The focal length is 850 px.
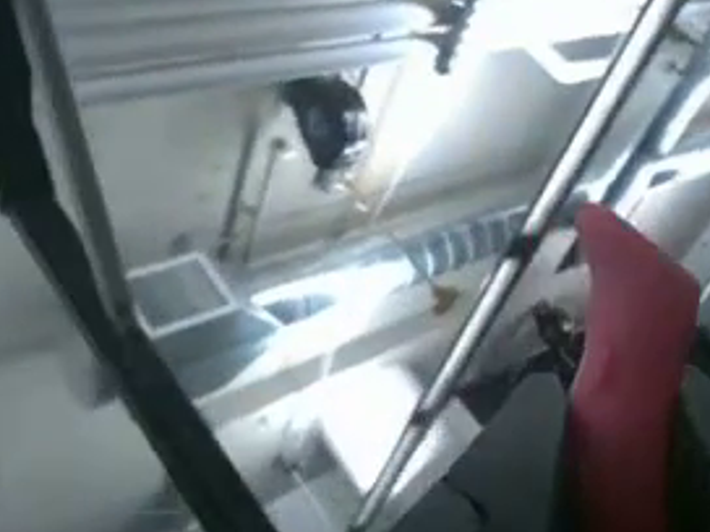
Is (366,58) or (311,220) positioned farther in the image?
(311,220)

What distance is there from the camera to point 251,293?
3.517 meters

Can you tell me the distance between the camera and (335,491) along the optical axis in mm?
5305

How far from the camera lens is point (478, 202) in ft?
13.435

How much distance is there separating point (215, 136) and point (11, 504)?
221.3cm

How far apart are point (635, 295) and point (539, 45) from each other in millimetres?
3117

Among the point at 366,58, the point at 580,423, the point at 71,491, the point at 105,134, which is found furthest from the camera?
the point at 71,491

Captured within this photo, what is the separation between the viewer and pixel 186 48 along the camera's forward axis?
218.2 cm

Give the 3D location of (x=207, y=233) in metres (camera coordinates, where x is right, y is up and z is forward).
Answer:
(-0.558, 0.130, 3.534)

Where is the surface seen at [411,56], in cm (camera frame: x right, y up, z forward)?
(17.3, 62.9, 254.7)

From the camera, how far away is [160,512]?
17.016ft

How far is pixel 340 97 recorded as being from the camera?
3025mm

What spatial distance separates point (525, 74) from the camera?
12.177 feet

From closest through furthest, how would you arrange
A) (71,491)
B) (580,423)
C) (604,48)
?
(580,423)
(604,48)
(71,491)

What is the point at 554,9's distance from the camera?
2.855m

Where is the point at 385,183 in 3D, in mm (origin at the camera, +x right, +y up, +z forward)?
(143, 361, 3761)

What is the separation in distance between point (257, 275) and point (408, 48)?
1.452 m

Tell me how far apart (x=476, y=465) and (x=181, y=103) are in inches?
118.87

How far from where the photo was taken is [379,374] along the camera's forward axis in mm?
4889

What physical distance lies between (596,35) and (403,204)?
4.035 ft

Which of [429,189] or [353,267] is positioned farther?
[429,189]

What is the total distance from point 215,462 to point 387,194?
3.129 metres

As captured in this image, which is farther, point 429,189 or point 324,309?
point 429,189
